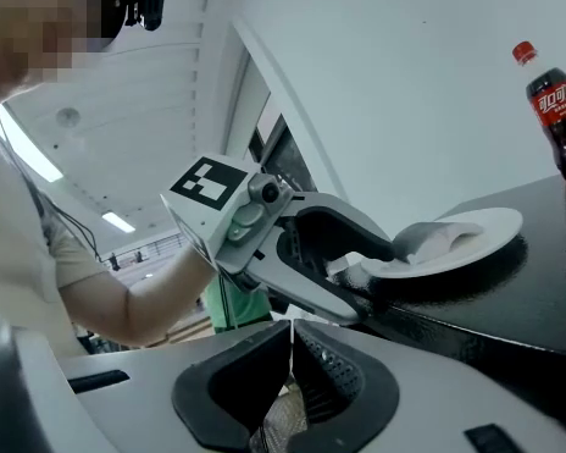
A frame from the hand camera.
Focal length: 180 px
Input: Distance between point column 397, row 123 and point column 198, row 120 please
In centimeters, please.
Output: 218
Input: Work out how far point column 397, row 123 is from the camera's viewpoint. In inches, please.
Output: 14
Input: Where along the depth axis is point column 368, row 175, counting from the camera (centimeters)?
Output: 49
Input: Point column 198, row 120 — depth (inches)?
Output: 73
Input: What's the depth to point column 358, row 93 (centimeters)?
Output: 42
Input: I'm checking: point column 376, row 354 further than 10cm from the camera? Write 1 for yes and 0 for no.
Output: 0
